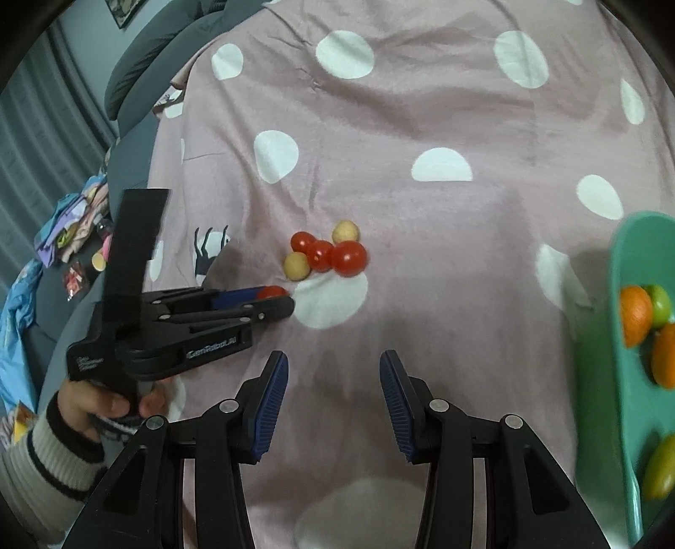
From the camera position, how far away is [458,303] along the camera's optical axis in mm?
166

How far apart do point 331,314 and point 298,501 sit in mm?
141

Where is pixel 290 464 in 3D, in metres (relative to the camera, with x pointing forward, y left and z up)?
(0.136, 0.029, -0.111)

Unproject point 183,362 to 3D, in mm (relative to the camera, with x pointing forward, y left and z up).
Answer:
(114, 79, -38)

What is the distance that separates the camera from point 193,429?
0.212 feet

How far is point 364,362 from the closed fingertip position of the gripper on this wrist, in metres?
0.047

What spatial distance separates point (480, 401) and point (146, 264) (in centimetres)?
19.1

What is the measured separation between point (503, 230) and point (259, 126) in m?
0.298

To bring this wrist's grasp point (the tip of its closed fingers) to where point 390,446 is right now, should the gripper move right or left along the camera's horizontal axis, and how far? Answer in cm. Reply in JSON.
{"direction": "right", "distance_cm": 3.0}

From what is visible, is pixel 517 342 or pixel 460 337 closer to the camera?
pixel 517 342

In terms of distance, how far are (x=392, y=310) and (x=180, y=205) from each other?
0.349 m

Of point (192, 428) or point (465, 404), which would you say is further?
point (465, 404)

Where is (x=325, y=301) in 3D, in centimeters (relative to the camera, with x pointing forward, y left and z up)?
(22.0, 0.9, -1.0)

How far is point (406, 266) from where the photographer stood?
20.8 cm

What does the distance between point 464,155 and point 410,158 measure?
0.064 m

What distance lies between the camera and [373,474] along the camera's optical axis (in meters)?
0.118

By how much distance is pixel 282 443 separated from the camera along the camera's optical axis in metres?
0.149

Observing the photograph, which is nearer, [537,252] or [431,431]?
[431,431]

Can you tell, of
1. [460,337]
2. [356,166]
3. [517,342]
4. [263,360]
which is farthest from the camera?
[356,166]

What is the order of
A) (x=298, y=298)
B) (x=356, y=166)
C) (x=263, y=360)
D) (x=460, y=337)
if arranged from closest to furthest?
(x=460, y=337)
(x=263, y=360)
(x=298, y=298)
(x=356, y=166)

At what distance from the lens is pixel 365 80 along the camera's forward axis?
8.52 inches

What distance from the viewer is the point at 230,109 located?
10.88 inches

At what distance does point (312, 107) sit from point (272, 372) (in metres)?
0.310

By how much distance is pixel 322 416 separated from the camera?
156mm

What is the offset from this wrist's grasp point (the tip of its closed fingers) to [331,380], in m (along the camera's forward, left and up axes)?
(0.042, 0.004, -0.026)

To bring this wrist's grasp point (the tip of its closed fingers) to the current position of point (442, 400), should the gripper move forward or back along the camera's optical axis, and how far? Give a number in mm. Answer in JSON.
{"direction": "back", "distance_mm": 51}

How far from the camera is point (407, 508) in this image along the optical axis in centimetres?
9.2
